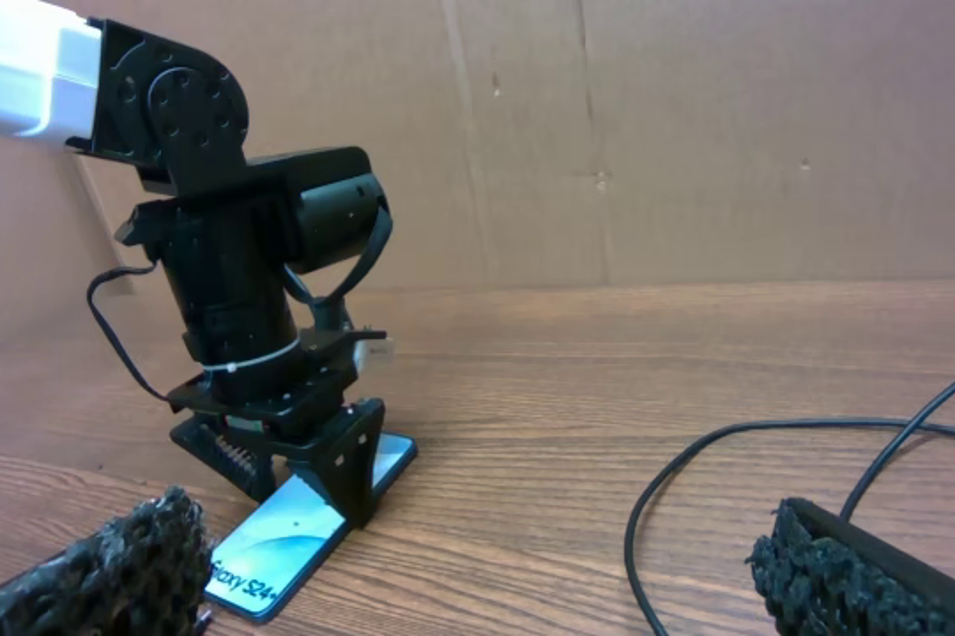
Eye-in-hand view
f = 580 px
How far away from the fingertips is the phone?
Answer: 0.314m
